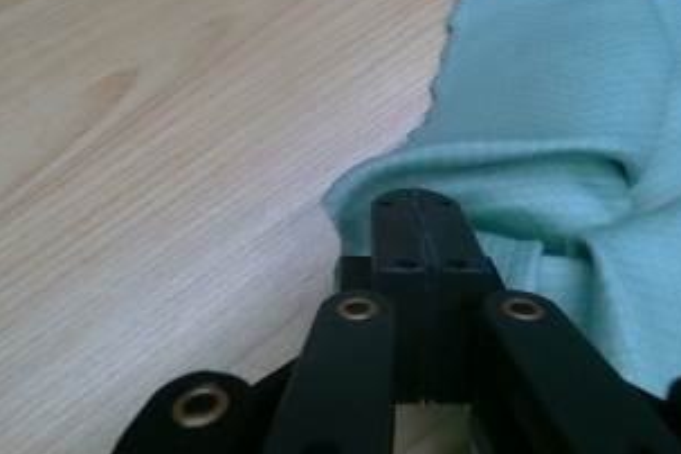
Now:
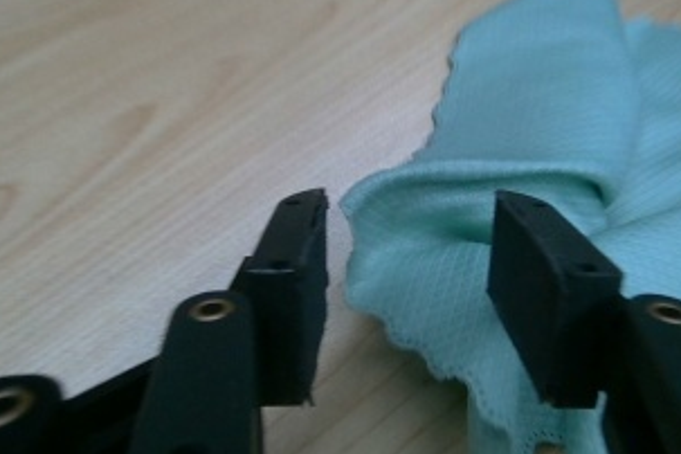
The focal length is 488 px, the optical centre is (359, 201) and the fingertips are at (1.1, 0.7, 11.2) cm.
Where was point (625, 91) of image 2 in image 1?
[653, 50]
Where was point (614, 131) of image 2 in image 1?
[640, 99]
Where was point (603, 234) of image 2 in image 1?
[630, 222]
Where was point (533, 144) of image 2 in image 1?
[545, 119]
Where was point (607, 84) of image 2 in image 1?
[631, 44]
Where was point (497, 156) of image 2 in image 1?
[503, 135]
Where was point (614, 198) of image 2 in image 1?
[640, 179]
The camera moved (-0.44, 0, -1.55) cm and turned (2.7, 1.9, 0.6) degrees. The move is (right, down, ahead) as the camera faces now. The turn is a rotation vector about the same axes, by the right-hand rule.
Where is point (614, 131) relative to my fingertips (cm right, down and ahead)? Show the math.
Match in image 1: (640, 99)
Lens distortion: small
With the camera's turn undone = (640, 99) rotated by (-2.7, -1.9, -0.6) degrees = (616, 122)
Parallax in y = 122 - 131 = -9 px, too small to triangulate
Estimated depth ≈ 14.0 cm
Right of the camera = (x - centre x) · depth / focal length = (614 - 359) · 14.0 / 488 = 7.3 cm
Down from the camera = (y - centre y) · depth / focal length = (131 - 201) · 14.0 / 488 = -2.0 cm
From the fingertips = (right, down, depth) - fingertips = (7.3, -2.0, 14.0) - (1.1, 0.7, 11.2) = (6.2, -2.7, 2.8) cm
Would the fingertips close on that exact spot? no
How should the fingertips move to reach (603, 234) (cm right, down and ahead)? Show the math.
Match in image 1: (630, 222)
Lens distortion: small
With the camera's turn undone = (630, 222) rotated by (-2.7, -1.9, -0.6) degrees = (610, 242)
Parallax in y = 242 - 234 = 8 px, too small to triangulate
Estimated depth ≈ 11.2 cm
Right of the camera = (x - centre x) · depth / focal length = (603 - 359) · 11.2 / 488 = 5.6 cm
Down from the camera = (y - centre y) · depth / focal length = (234 - 201) · 11.2 / 488 = 0.8 cm
From the fingertips = (right, down, depth) - fingertips = (5.6, 0.8, 11.2) - (1.1, 0.7, 11.2) = (4.5, 0.1, 0.0) cm
Would the fingertips close on that exact spot? maybe
